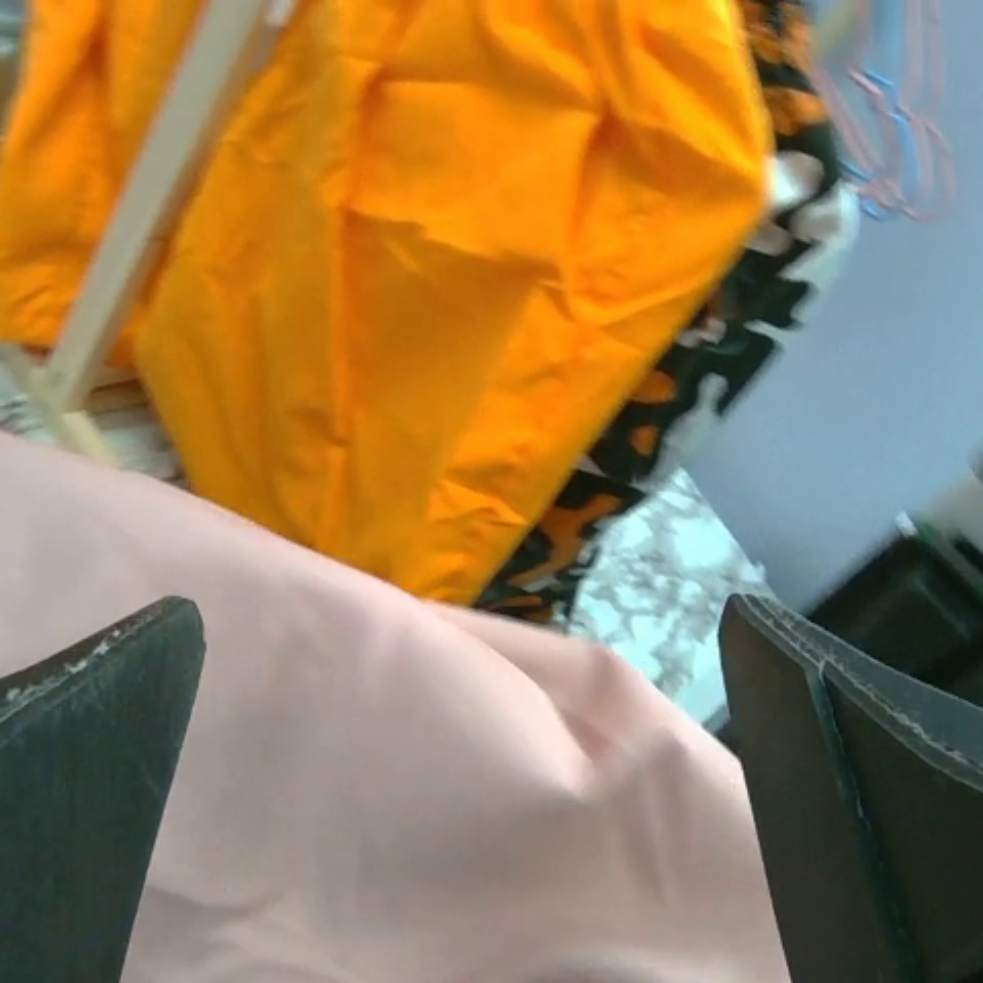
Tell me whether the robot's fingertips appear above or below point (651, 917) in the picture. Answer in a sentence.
In the picture, the robot's fingertips are above point (651, 917).
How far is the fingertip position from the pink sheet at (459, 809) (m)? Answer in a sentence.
The distance from the fingertips to the pink sheet at (459, 809) is 0.098 metres.
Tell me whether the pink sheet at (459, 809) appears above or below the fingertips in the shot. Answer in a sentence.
The pink sheet at (459, 809) appears below the fingertips in the shot.
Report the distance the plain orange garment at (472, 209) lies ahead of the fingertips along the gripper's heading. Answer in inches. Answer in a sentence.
The along-axis distance from the fingertips to the plain orange garment at (472, 209) works out to 7.5 inches.
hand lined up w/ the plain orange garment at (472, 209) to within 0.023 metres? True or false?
False.
